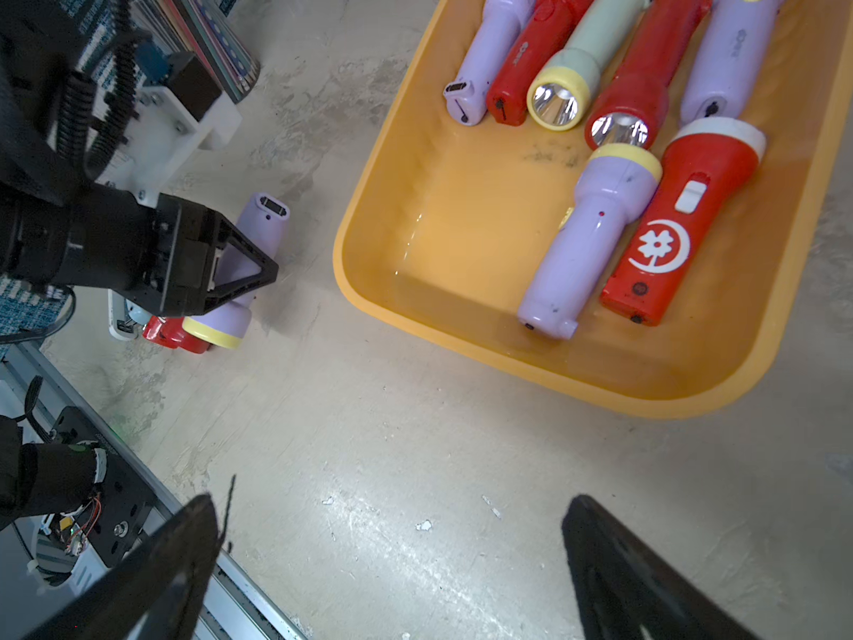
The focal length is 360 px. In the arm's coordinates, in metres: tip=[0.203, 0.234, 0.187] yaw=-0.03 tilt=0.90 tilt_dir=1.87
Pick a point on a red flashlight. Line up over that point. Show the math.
Red flashlight: at (716, 150)
Spot straight below the gripper: (490, 490)
Error right in the image ~ 0.156 m
Error up in the image ~ 0.181 m
Image right, in the arm's axes = (cos(yaw), sin(yaw)) = (cos(-0.03), sin(-0.03)) = (1.000, -0.030)
Image up, in the arm's axes = (-sin(yaw), cos(yaw)) = (0.030, 1.000)
Move = error right * image right + error up * image up = 0.156 * (1.000, -0.030) + 0.181 * (0.030, 1.000) = (0.161, 0.176) m
Goal = tip + move = (0.203, 0.234) + (0.161, 0.176) = (0.364, 0.410) m
Length of the move = sqrt(0.161**2 + 0.176**2) = 0.239 m
Lined up before the move (within 0.02 m)? 0.239 >= 0.02, so no
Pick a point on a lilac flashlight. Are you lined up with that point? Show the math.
Lilac flashlight: at (620, 178)
Spot straight below the gripper: (490, 490)
Error right in the image ~ 0.104 m
Error up in the image ~ 0.176 m
Image right, in the arm's axes = (cos(yaw), sin(yaw)) = (cos(-0.03), sin(-0.03)) = (1.000, -0.030)
Image up, in the arm's axes = (-sin(yaw), cos(yaw)) = (0.030, 1.000)
Move = error right * image right + error up * image up = 0.104 * (1.000, -0.030) + 0.176 * (0.030, 1.000) = (0.109, 0.173) m
Goal = tip + move = (0.203, 0.234) + (0.109, 0.173) = (0.312, 0.407) m
Length of the move = sqrt(0.109**2 + 0.173**2) = 0.204 m
Lined up (within 0.02 m)? 0.204 >= 0.02, so no
